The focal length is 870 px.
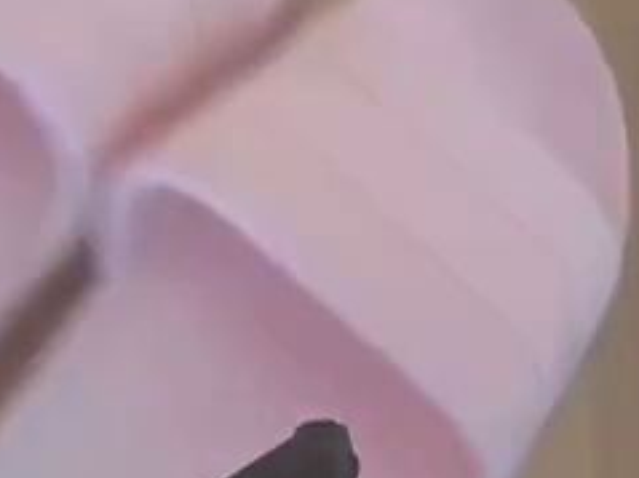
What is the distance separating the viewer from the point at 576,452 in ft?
0.702

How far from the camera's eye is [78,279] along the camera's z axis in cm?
21.4

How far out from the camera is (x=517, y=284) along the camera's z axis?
181 millimetres

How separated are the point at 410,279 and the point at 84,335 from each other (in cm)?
7.9

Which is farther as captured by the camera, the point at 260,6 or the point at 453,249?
the point at 260,6

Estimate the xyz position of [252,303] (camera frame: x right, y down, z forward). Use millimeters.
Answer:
(-15, 15, 208)

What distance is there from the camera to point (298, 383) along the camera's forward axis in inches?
7.97

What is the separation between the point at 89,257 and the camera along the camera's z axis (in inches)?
8.48

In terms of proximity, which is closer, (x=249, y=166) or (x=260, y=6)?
(x=249, y=166)

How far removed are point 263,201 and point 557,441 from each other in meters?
0.100

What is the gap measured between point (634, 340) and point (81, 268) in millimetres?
143

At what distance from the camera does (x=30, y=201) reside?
0.219m

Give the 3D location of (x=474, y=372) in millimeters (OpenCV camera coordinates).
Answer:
(31, 27, 171)

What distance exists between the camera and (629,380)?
22.4cm

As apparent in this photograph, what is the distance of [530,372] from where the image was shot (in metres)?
0.174

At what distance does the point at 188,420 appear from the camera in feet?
0.659

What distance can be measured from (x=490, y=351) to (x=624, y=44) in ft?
0.463

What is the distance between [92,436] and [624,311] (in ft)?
0.461

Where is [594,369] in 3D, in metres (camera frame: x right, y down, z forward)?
(0.074, 0.035, 0.224)

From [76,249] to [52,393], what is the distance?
3.5cm
